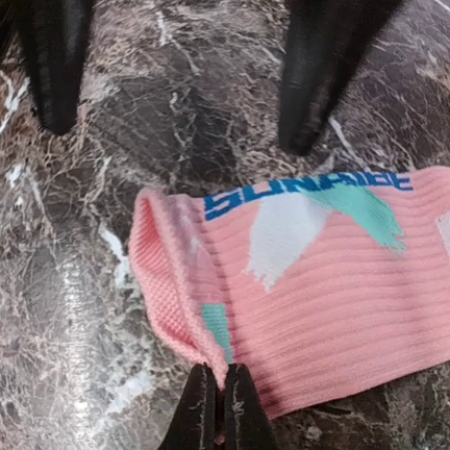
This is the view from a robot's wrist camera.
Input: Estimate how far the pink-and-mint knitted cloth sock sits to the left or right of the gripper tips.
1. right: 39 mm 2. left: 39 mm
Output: 1
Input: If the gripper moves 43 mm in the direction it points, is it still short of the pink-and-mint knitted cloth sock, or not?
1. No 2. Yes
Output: 1
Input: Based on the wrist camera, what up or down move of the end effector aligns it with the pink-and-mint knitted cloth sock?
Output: Up: 16 mm
